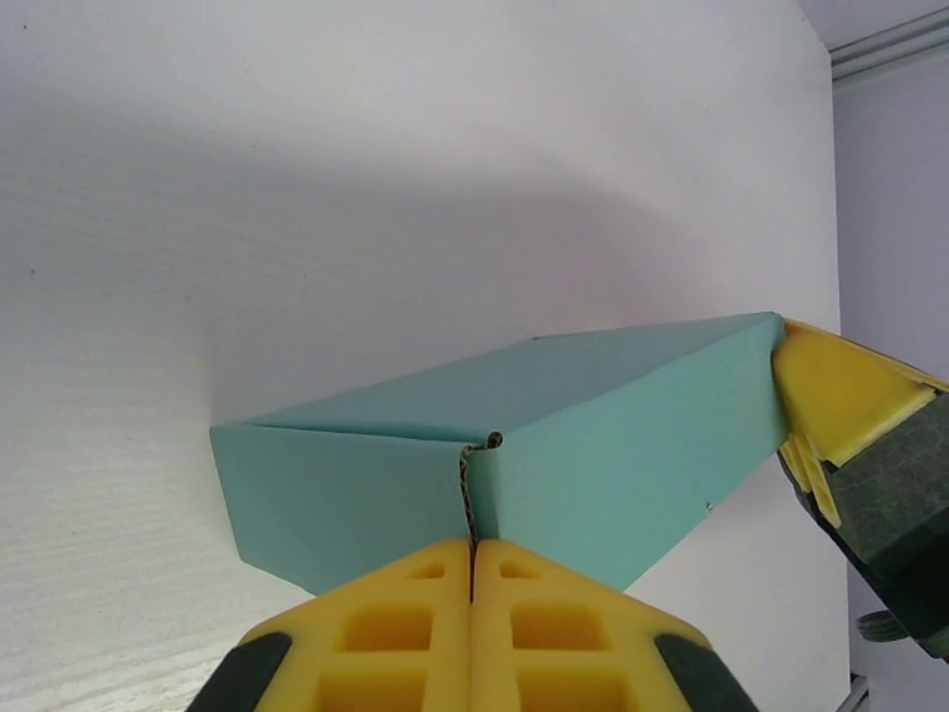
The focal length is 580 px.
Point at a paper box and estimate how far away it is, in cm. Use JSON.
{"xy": [584, 448], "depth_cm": 10.6}
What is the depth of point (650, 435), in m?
0.124
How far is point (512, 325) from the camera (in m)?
0.234
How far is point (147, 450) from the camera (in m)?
0.139
